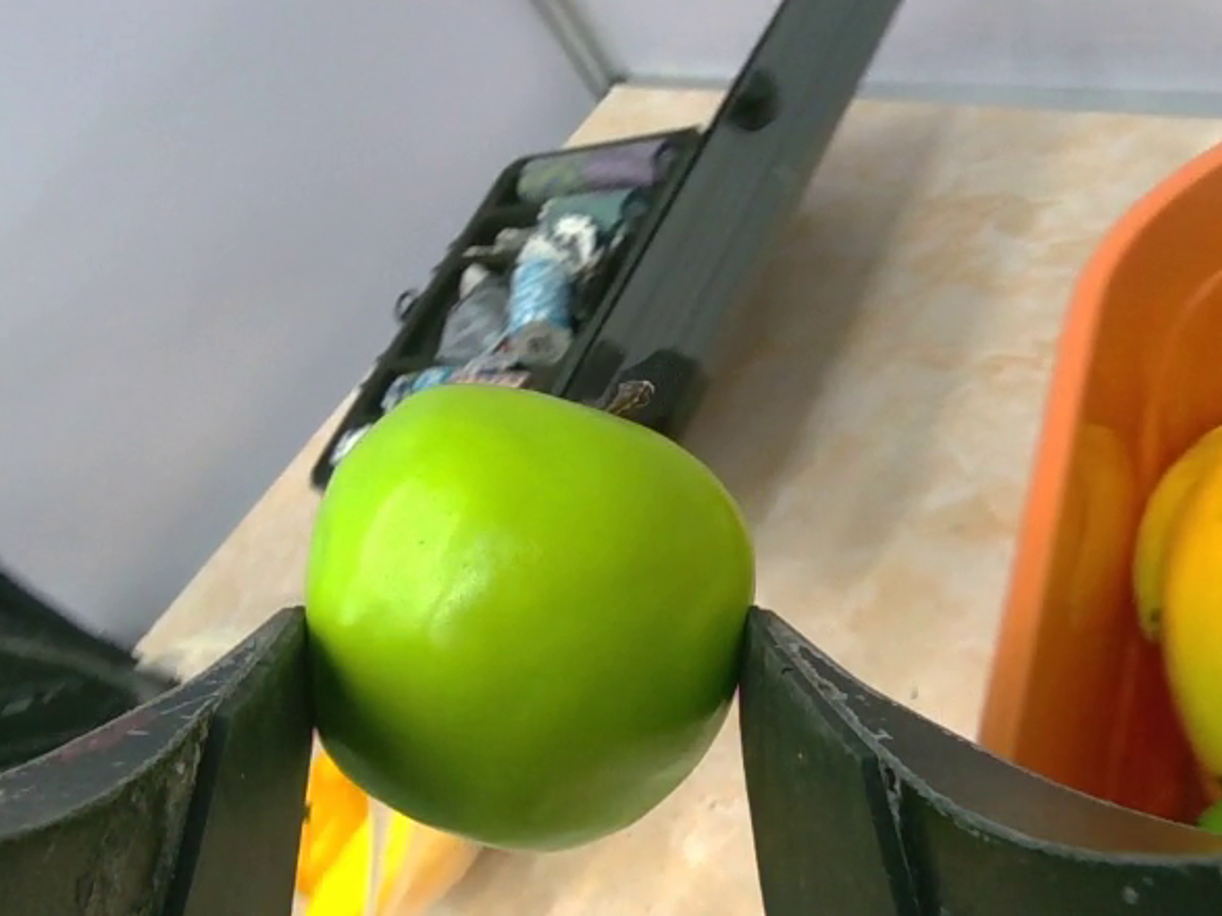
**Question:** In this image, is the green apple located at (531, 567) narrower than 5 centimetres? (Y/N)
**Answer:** N

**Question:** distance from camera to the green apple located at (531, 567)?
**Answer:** 12 centimetres

